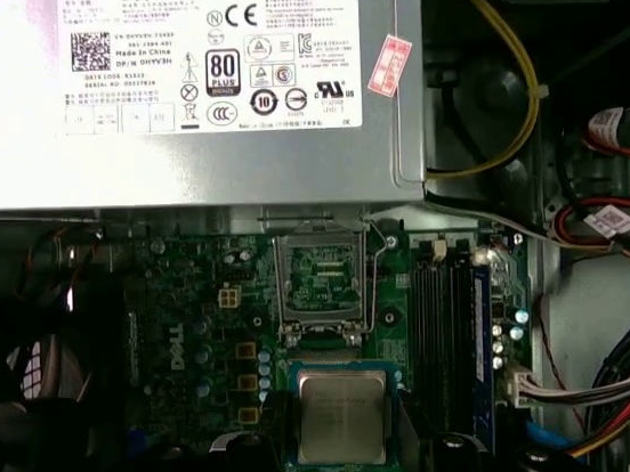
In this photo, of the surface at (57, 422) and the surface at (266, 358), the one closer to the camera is the surface at (57, 422).
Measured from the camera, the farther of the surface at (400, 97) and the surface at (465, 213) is the surface at (465, 213).
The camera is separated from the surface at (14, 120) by 11.6 cm.
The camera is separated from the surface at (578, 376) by 27.1 cm.
